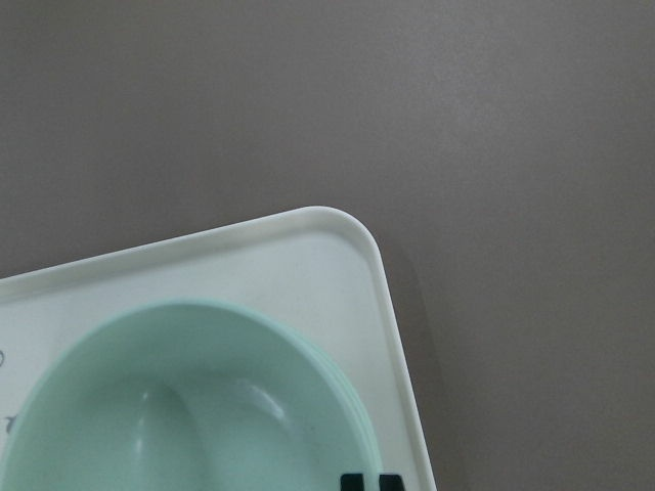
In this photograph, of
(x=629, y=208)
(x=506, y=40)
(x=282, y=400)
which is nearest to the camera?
(x=282, y=400)

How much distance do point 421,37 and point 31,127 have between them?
248 millimetres

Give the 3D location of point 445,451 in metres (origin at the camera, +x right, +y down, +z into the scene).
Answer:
(0.056, 0.100, 0.227)

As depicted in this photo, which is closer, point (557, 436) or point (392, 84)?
point (557, 436)

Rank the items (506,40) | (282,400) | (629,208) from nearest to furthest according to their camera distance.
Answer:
(282,400), (629,208), (506,40)

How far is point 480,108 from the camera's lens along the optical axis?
0.870 feet

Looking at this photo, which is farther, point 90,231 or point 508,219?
point 90,231

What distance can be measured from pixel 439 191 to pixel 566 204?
0.214 feet

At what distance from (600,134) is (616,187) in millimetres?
31

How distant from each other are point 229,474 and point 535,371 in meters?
0.153

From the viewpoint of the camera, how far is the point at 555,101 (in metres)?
0.261

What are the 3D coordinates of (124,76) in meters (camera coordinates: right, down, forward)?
(-0.129, -0.106, 0.299)

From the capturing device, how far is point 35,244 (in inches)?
10.98

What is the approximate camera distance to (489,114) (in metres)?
0.264

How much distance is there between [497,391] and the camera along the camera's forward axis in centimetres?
23.0

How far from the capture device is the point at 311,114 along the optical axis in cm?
27.7

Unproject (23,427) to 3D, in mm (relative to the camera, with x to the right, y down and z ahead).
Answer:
(-122, 73, 187)

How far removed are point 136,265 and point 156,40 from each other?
5.79 inches

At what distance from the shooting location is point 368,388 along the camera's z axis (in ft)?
0.770

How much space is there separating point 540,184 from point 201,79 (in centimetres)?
20.8

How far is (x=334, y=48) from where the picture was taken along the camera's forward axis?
285mm

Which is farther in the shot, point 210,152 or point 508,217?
point 210,152

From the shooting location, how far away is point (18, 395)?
0.257 metres
